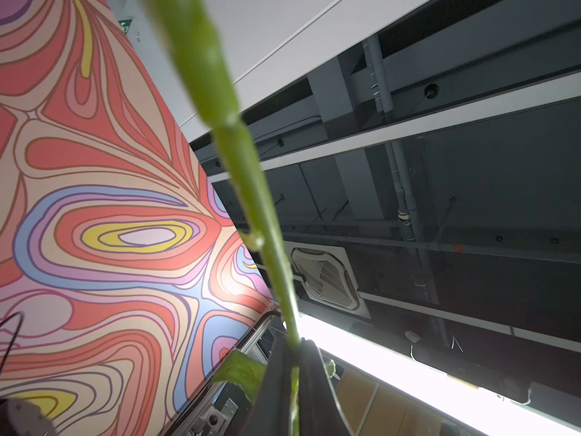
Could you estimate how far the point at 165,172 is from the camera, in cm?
64.3 cm
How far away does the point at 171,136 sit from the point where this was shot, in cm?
65.5 cm
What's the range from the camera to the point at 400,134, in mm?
1235 mm
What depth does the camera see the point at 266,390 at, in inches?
2.7 in
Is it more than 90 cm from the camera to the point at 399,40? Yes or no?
yes
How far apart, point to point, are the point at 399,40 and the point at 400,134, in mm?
624 mm
